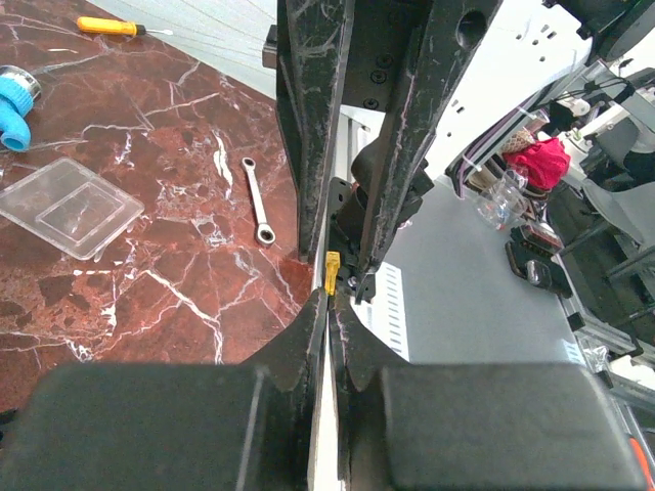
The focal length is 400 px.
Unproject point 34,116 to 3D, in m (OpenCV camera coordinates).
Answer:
(-0.296, -0.132, 0.399)

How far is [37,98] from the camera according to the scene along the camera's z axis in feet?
1.280

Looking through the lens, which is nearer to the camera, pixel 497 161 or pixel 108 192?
pixel 108 192

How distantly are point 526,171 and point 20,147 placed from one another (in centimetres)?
77.3

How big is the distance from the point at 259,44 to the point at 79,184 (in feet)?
1.267

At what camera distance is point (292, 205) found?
0.514 meters

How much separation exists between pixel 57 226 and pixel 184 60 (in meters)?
0.369

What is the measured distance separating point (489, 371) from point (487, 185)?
84.1 centimetres

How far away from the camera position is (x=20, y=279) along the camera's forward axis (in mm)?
304

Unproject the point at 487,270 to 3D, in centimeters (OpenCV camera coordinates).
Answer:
(26.0, 3.9, 65.3)

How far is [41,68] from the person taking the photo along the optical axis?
44.2 centimetres

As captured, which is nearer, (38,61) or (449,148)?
(449,148)

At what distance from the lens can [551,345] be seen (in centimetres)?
61.5

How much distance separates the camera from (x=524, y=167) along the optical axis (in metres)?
0.763

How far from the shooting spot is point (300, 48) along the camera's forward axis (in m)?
0.112

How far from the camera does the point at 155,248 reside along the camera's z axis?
1.240 feet

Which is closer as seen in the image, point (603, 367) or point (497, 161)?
point (603, 367)
